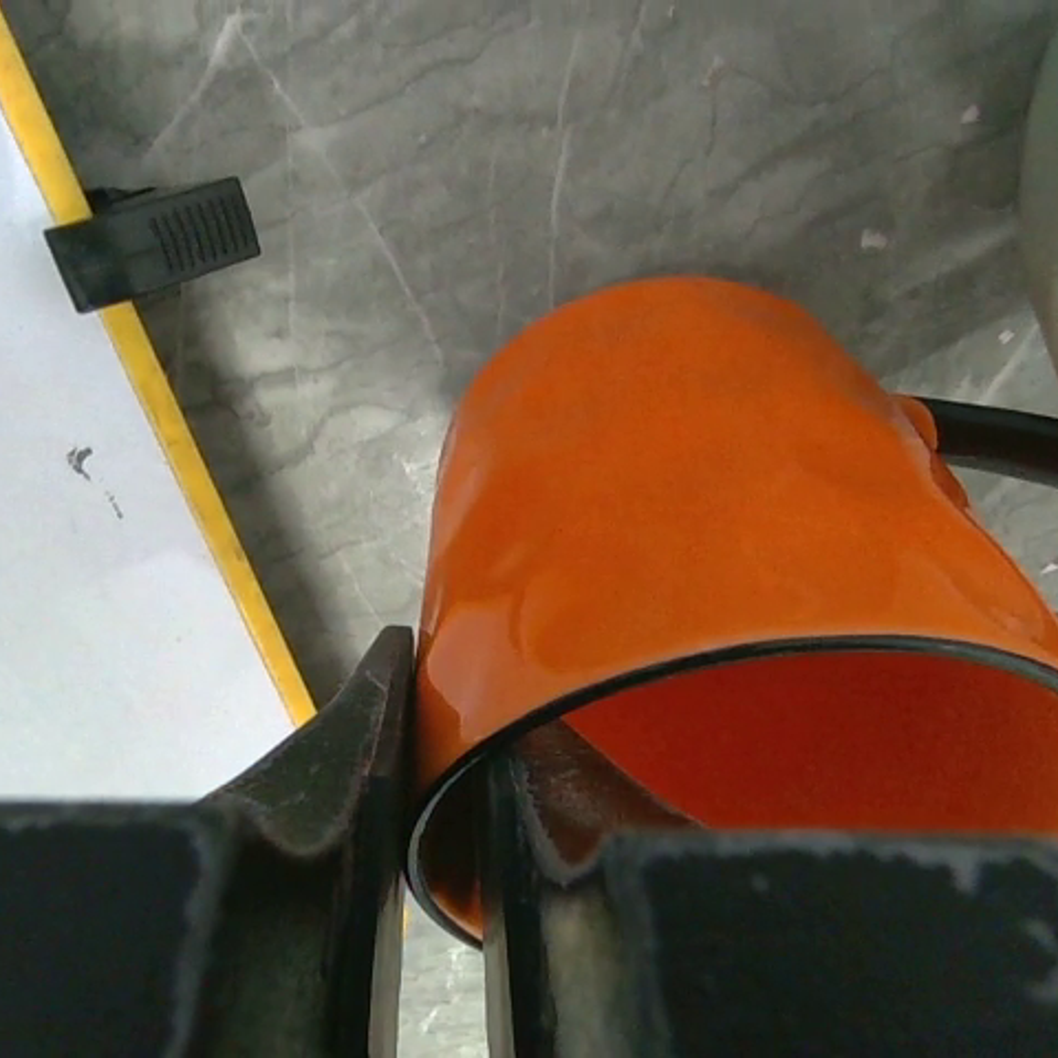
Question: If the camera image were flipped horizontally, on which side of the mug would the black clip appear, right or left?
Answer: right

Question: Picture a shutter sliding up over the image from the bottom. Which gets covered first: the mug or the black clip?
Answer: the mug

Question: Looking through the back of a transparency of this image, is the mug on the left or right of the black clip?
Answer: left

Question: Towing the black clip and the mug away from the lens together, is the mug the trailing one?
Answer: yes

